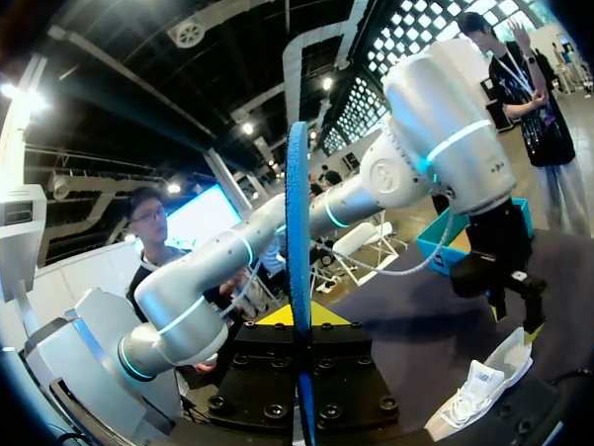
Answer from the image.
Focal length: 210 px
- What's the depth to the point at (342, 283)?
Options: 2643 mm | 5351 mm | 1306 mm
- 2643 mm
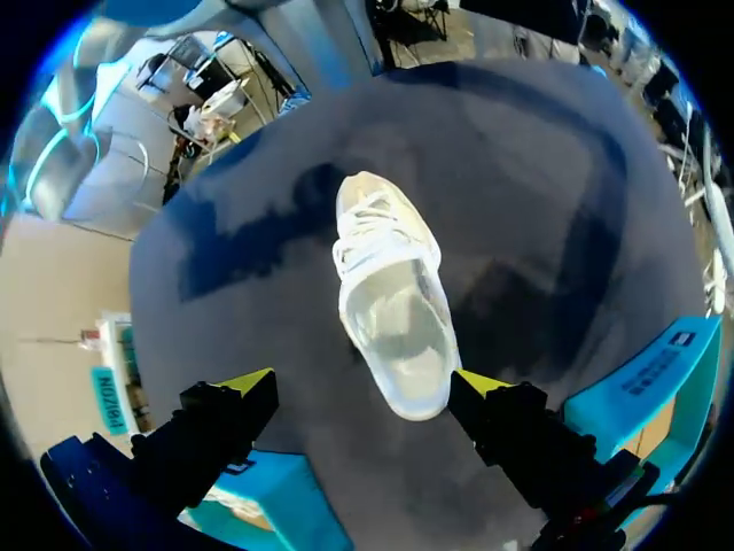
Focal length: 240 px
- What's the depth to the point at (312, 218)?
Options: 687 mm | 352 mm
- 352 mm
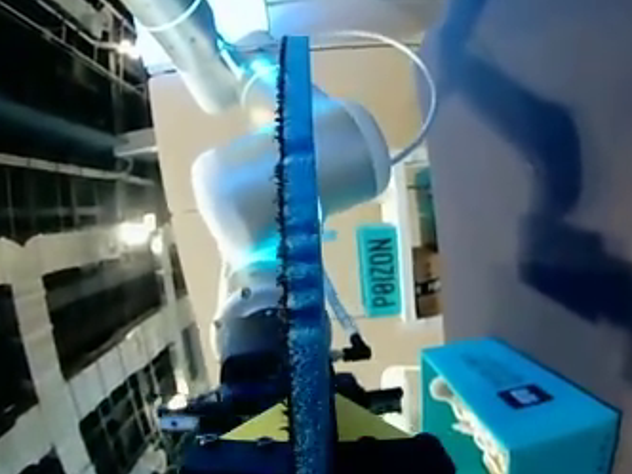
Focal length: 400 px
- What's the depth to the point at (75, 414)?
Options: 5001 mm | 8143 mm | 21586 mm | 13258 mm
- 5001 mm
